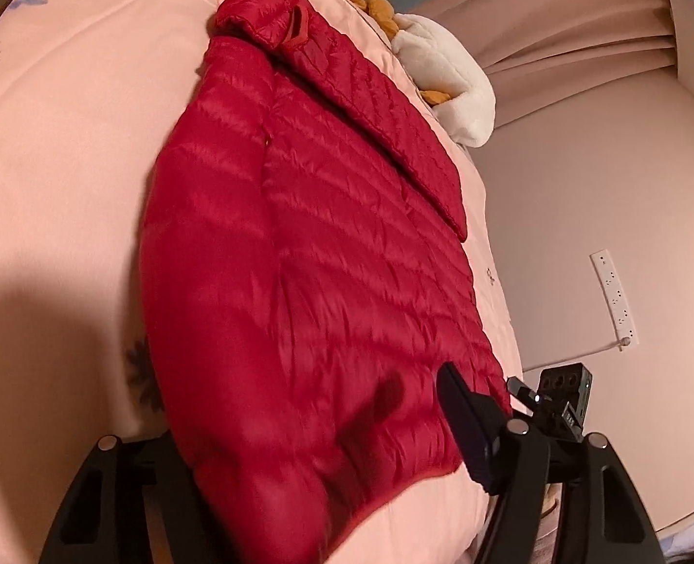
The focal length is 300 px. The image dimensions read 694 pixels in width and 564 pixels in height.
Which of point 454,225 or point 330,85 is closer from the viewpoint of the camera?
point 330,85

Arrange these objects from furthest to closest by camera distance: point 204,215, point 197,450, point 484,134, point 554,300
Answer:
point 554,300 > point 484,134 > point 204,215 > point 197,450

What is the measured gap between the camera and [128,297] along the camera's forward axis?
79 mm

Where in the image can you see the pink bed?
(55,169)

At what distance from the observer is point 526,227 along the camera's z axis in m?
1.239

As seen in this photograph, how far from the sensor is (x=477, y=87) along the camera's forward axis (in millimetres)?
703

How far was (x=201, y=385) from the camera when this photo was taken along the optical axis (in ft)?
0.200

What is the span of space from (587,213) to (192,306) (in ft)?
5.000

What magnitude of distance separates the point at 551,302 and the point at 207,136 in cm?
135.3

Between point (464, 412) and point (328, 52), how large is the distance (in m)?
0.256

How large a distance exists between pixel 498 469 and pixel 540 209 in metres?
1.504

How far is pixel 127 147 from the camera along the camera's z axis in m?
0.090

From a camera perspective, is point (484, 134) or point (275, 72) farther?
point (484, 134)

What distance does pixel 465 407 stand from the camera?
0.087 meters

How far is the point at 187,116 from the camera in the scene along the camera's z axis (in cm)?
9.6

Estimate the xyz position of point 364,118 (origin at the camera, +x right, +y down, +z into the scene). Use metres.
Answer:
(0.014, -0.130, 0.214)

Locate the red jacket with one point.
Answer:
[333, 277]

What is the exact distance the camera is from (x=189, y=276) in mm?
69

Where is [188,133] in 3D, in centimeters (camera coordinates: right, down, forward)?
(-5.9, -5.6, 9.1)
